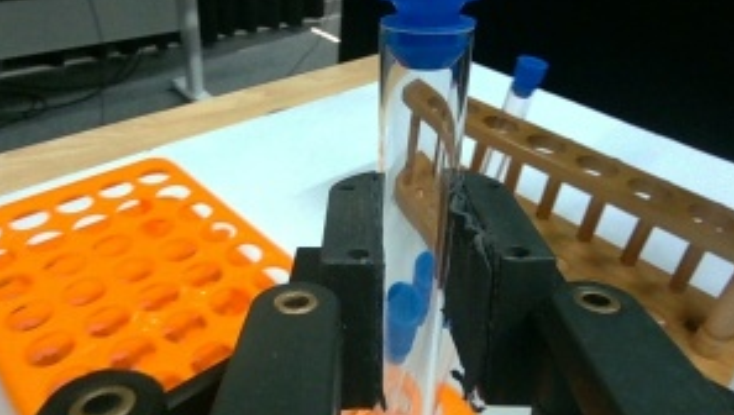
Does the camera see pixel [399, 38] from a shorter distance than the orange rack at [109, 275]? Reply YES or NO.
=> YES
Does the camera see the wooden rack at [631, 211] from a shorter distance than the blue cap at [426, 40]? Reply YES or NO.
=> NO
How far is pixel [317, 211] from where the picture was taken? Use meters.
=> 0.38 m
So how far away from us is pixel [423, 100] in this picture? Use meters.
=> 0.07 m
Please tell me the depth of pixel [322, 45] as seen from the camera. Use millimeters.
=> 2498 mm
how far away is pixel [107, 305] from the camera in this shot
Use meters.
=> 0.23 m
